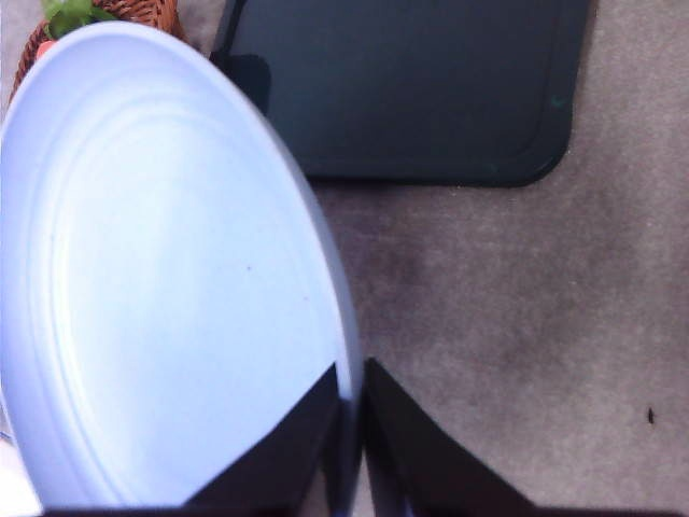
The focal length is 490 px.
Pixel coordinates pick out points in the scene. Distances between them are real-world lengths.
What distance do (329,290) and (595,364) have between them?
153 millimetres

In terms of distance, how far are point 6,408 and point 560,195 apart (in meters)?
0.256

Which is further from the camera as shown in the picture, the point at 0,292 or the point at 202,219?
the point at 0,292

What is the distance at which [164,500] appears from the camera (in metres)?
0.176

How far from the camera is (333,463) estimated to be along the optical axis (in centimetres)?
8.6

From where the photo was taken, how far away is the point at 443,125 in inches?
10.14

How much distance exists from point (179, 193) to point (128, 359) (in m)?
0.075

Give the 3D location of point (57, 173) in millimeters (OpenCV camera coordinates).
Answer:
(-115, -33, 191)

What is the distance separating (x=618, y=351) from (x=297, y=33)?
0.272m

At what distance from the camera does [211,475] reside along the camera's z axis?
0.531 ft

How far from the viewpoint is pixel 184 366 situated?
17.3cm

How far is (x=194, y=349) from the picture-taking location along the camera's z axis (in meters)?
0.168

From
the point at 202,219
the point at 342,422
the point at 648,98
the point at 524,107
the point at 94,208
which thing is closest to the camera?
the point at 342,422

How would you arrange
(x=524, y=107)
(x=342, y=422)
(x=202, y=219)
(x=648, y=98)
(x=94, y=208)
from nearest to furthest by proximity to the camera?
1. (x=342, y=422)
2. (x=202, y=219)
3. (x=94, y=208)
4. (x=648, y=98)
5. (x=524, y=107)

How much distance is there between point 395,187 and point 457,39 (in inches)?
3.40

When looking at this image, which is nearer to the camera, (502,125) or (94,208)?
(94,208)

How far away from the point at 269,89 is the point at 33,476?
25.4 centimetres

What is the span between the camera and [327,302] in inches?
3.72

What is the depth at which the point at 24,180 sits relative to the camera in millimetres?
192

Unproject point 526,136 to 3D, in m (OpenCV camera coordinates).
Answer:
(0.083, -0.058, 0.233)

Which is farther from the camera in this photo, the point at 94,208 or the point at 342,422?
the point at 94,208

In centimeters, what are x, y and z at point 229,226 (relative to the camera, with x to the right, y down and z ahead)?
(-3.8, -0.9, 14.7)

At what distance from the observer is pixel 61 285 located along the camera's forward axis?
0.209m
